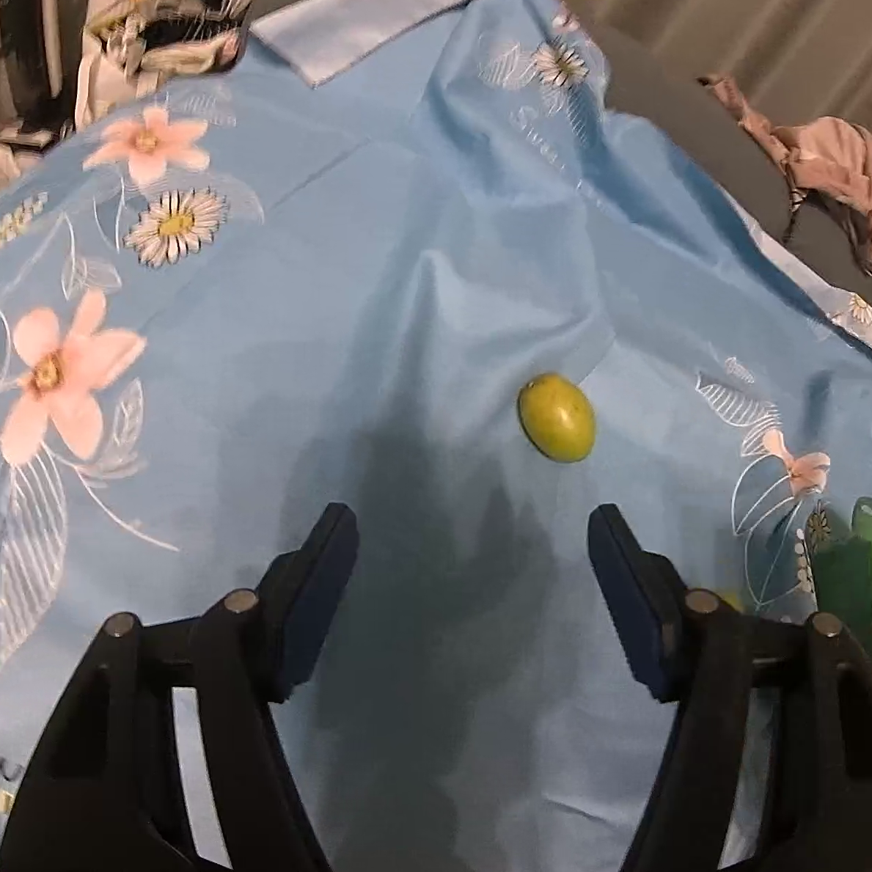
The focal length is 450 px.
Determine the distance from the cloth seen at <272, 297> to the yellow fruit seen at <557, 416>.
roughly 6.1 inches
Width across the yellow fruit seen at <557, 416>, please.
roughly 1.8 inches
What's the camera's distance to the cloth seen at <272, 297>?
roughly 8.1 inches
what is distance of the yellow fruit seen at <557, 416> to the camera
roughly 8.3 inches
